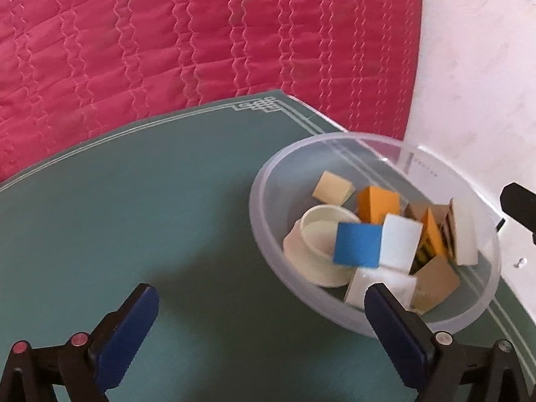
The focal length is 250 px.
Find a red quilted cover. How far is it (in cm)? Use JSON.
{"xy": [82, 30], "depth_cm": 25.4}
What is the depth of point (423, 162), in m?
0.241
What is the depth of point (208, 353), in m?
0.138
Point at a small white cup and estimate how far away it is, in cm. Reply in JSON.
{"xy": [307, 246], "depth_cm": 16.3}
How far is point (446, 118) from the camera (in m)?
0.601
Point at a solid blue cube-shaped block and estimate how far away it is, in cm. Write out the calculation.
Position in the image: (358, 241)
Edges: (355, 266), (359, 223)
Apparent size = √((359 - 355)² + (266 - 223)²) = 43 px
Physical size ≈ 2.7 cm
Depth = focal length · physical size / apparent size = 250 · 2.7 / 43 = 15.7 cm
